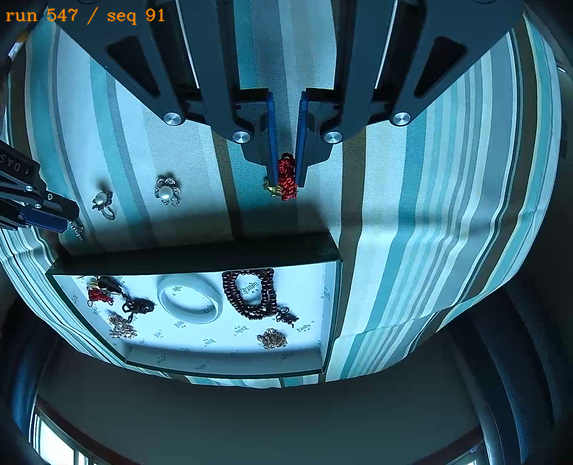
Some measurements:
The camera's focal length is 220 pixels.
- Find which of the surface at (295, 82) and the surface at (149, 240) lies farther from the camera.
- Farther: the surface at (149, 240)
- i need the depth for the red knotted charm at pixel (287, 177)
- Maybe 5 inches.
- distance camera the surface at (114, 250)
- The depth is 7 inches.
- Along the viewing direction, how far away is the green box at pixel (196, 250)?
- It's 6 inches away.
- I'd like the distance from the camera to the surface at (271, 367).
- The camera is 10 inches from the surface at (271, 367).
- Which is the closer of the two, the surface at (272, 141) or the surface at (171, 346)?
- The surface at (272, 141) is closer.
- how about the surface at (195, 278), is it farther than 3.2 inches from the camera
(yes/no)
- yes
